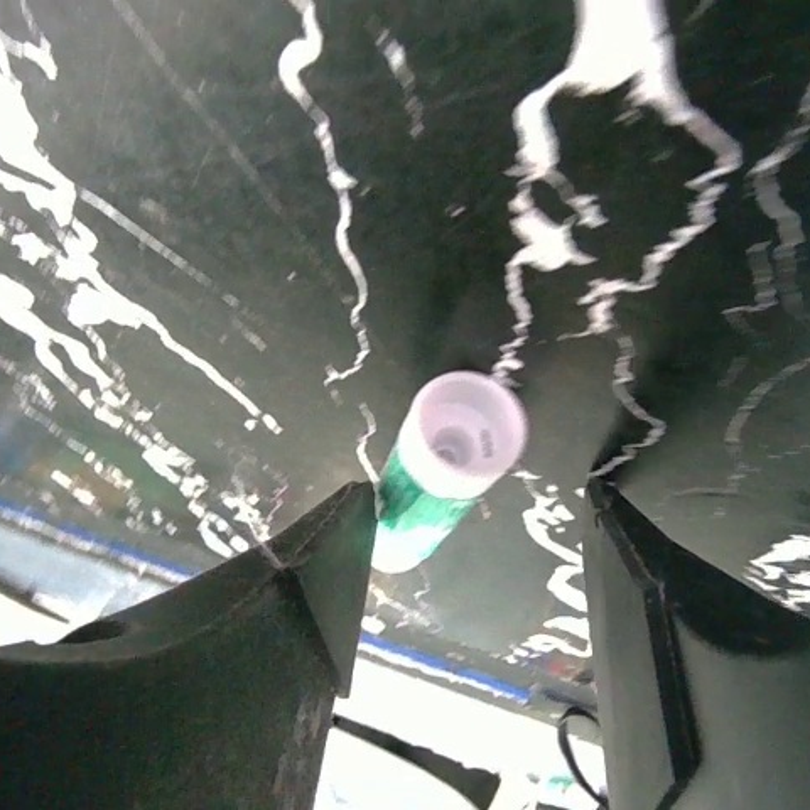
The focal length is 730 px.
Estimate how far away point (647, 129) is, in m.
0.077
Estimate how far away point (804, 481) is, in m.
0.123
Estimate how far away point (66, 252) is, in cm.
13.9
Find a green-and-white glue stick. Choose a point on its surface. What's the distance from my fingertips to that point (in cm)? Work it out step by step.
Where the fingertips would meet: pixel (473, 499), depth ≈ 14.9 cm
Green-and-white glue stick: pixel (459, 446), depth ≈ 13.2 cm
Ahead = object depth − fingertip depth = 13.2 − 14.9 = -1.7 cm
Right of the fingertips ≈ -0.2 cm
Down from the fingertips ≈ -1.2 cm
Total distance = √(ahead² + right² + down²) = √((-1.7)² + (-0.2)² + (-1.2)²) = 2.1 cm
